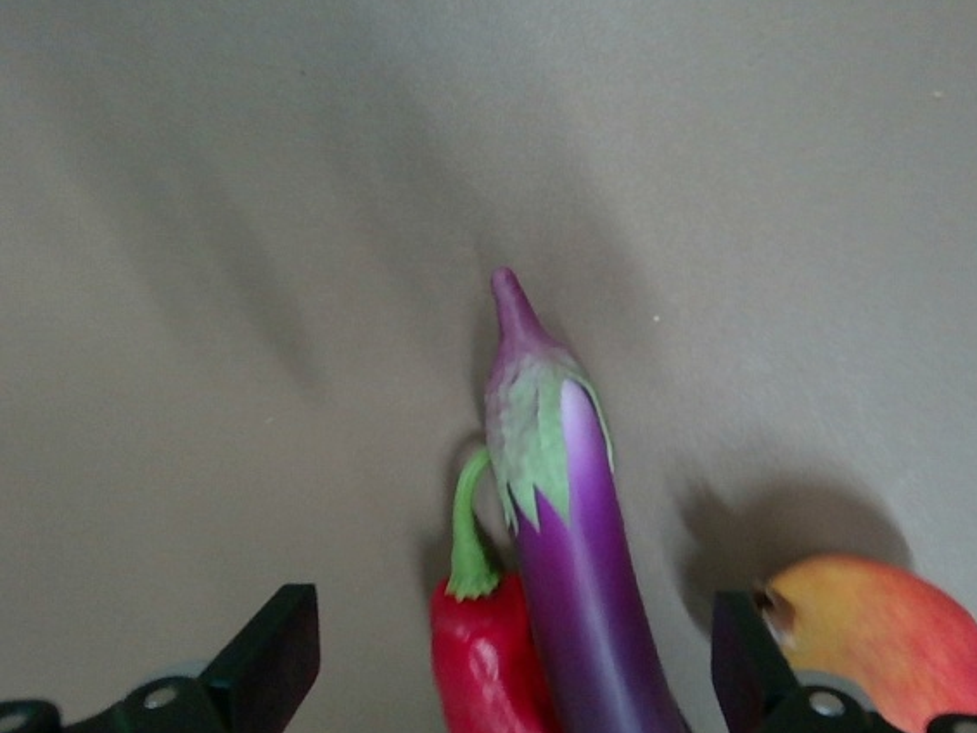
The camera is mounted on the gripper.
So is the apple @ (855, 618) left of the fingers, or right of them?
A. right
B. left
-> A
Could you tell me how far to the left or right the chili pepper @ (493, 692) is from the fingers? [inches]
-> Left: 0.4 inches
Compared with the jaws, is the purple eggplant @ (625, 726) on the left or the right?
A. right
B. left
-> A
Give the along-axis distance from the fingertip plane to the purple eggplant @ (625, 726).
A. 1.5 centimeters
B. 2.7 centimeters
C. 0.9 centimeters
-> B
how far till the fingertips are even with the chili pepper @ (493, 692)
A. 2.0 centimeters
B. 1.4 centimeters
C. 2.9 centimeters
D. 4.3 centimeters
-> D
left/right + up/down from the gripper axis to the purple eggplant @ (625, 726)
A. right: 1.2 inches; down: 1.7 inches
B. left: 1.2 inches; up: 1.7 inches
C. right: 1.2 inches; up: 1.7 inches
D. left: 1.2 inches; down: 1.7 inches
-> A
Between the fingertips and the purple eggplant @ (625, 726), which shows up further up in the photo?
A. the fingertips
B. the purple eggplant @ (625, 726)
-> A
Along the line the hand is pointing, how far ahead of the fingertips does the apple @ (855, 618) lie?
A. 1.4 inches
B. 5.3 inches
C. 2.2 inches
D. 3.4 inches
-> A
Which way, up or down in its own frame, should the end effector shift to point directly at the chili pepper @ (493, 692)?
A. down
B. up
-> A
